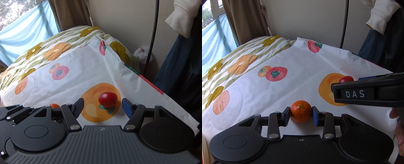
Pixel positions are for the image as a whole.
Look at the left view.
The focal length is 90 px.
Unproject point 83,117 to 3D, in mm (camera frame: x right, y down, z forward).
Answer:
(-36, 76, 168)

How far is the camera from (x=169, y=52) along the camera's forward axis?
0.287 metres

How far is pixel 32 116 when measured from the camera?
59 millimetres

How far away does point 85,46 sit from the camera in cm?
34.0

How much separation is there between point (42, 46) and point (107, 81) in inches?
41.96

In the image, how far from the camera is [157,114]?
6.8cm

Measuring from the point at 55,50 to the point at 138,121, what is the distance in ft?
2.926

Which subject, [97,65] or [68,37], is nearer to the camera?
[97,65]

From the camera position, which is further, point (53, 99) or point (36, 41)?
point (36, 41)

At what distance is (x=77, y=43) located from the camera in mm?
784

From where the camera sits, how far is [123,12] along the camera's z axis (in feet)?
2.185

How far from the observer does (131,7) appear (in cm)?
55.9

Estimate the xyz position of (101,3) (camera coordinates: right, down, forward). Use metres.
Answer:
(-0.003, -0.828, 0.811)

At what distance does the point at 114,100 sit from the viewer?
6.41 inches

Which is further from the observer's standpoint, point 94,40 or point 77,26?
point 77,26

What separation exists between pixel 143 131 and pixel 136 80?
10.2cm

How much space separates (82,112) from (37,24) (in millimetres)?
1589
